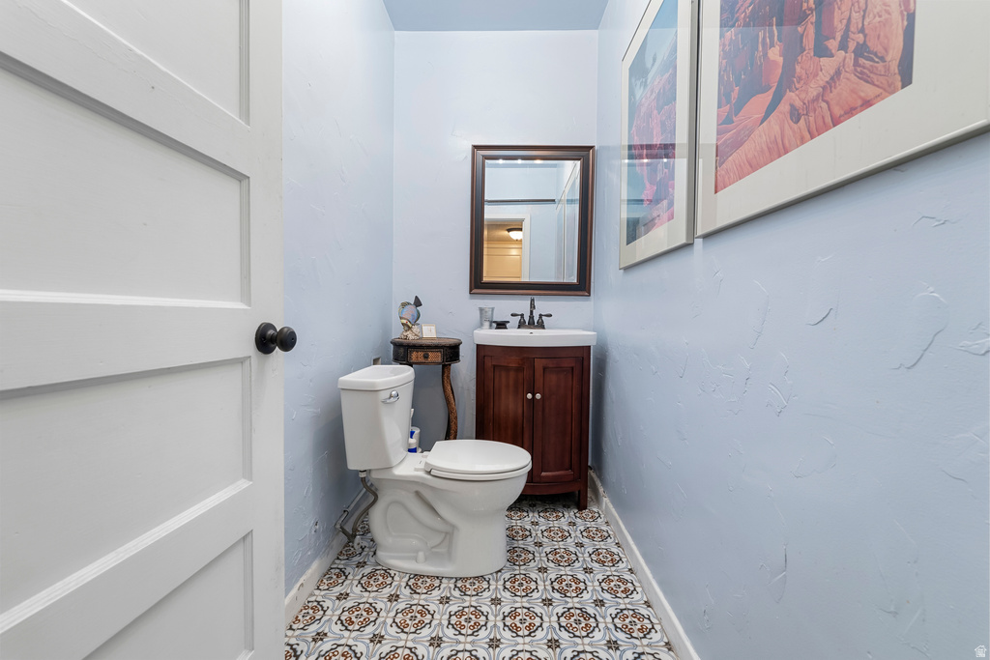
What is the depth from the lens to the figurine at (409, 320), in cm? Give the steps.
Edges: (415, 295), (415, 339)
True size across the view: about 22.9 cm
Size in the image = 339 - 295 = 44 px
Focal length: about 380 px
Distance from the camera = focal length * true size / size in the image = 380 * 22.9 / 44 = 197.8 cm
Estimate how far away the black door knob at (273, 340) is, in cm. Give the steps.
Edges: (254, 338), (297, 338)
True size across the view: about 9.4 cm
Size in the image = 297 - 254 = 43 px
Distance from the camera = focal length * true size / size in the image = 380 * 9.4 / 43 = 83.1 cm
